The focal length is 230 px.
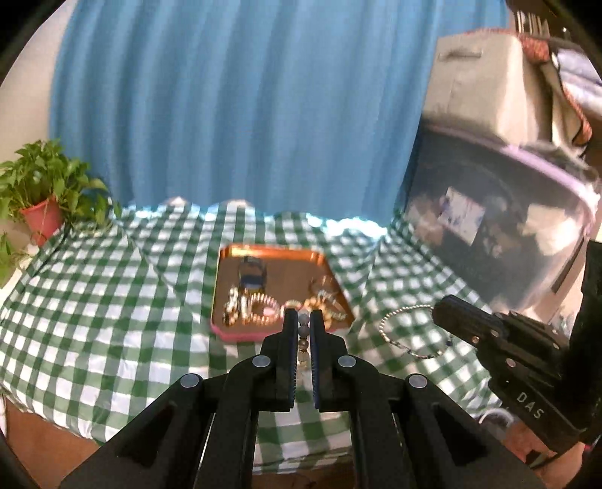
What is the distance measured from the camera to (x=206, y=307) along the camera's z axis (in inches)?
14.60

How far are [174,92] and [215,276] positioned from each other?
1.727 feet

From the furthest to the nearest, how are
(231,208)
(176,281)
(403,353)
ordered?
(231,208) → (176,281) → (403,353)

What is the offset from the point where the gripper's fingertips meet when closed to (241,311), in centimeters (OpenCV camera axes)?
(-10.3, 6.4, 25.1)

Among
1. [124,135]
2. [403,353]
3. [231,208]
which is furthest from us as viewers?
[231,208]

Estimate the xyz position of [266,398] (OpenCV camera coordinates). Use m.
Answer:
(-0.012, 0.048, 0.065)

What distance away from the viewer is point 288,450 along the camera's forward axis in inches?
8.02

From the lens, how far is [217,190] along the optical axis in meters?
0.649

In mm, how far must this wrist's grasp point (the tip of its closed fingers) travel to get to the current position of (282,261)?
412

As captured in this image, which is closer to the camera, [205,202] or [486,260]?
[486,260]

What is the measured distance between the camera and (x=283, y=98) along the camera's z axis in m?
0.501

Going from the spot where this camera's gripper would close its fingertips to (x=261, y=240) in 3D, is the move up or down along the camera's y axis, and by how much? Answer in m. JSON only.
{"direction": "up", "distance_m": 0.070}

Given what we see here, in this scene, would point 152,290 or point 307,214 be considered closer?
point 152,290

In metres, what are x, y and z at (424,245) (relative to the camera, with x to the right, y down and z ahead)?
(0.400, -0.028, 0.677)

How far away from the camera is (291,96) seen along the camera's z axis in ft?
1.643

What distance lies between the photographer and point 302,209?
2.329 feet

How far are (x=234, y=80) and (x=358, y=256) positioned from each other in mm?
598

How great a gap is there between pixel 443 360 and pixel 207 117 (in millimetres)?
792

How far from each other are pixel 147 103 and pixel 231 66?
0.244 metres

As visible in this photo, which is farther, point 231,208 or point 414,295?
point 231,208

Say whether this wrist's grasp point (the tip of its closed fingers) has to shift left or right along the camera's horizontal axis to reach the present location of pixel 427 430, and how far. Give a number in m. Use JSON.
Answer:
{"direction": "right", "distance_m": 0.035}

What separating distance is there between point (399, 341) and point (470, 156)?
1.726ft

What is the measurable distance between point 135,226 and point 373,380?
2.236ft

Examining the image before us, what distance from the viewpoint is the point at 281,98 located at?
50.1 centimetres

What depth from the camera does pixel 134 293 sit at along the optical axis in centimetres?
35.0

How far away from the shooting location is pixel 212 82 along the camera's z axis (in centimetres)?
44.9

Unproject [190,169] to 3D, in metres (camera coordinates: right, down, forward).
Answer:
(-0.330, -0.250, 0.597)
